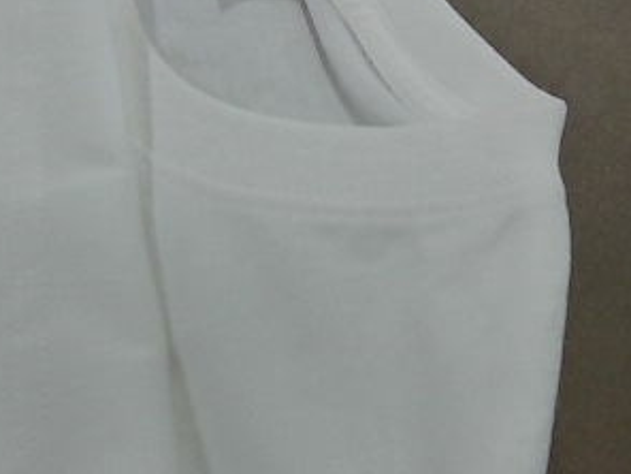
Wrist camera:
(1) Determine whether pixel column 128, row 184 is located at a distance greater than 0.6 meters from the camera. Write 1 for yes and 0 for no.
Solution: 0
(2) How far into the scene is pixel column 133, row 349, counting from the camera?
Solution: Roughly 23.7 centimeters
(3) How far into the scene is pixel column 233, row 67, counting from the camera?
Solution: Roughly 26.5 centimeters
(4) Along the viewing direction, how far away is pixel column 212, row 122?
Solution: Roughly 25.5 centimeters
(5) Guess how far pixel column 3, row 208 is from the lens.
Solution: Roughly 25.3 centimeters
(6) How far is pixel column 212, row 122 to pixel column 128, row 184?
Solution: Roughly 2.6 centimeters
